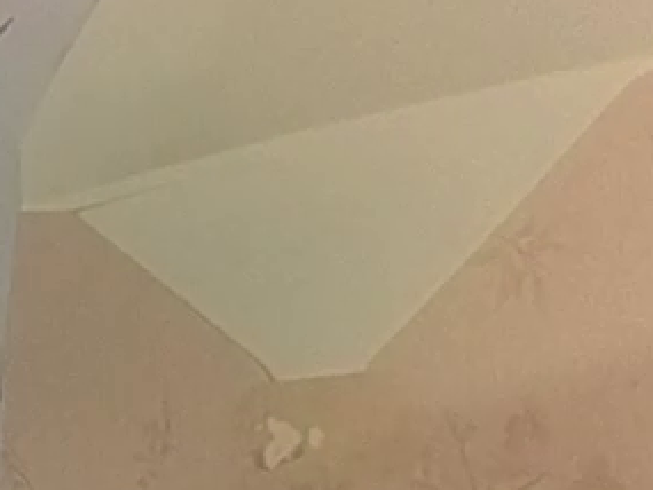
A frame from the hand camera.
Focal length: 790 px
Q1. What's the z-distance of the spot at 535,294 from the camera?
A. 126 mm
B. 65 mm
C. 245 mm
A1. A

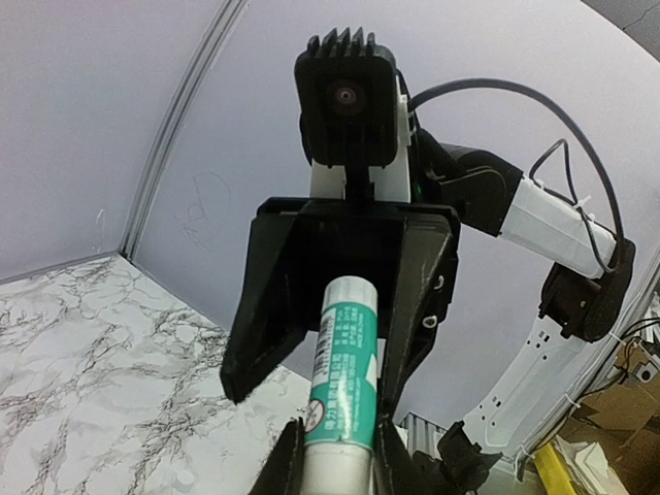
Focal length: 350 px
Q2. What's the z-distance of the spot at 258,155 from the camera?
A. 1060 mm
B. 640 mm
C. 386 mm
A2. B

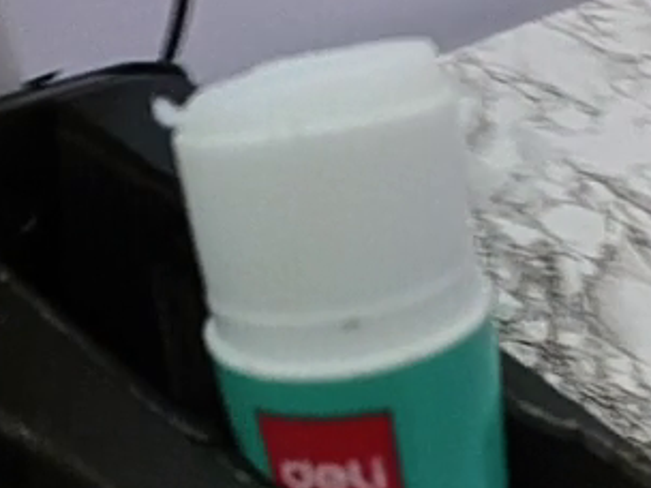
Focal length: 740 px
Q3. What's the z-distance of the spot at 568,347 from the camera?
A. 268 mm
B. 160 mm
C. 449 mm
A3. C

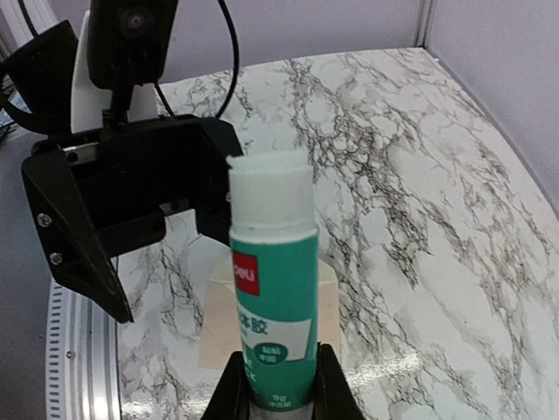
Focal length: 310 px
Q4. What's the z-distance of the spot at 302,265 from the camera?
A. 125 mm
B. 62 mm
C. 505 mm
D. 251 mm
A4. B

